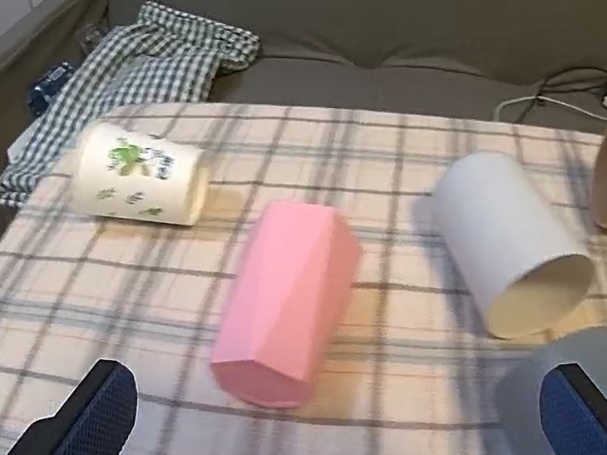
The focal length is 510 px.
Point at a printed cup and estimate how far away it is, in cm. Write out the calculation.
Position in the image: (140, 185)
Opposite edges: (132, 221), (145, 133)
Apparent size = √((145 − 132)² + (221 − 133)²) = 89 px
Actual size ≈ 5.9 cm
Depth = focal length × actual size ÷ apparent size = 510 × 5.9 ÷ 89 = 33.8 cm
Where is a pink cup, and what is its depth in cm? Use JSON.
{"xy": [288, 304], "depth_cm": 23.7}
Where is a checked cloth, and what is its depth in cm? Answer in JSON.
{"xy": [155, 66], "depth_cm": 82.3}
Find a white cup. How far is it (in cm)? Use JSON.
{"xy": [509, 254], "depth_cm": 25.2}
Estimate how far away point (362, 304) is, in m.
0.306
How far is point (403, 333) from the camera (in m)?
0.291
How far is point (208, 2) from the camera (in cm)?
96.2
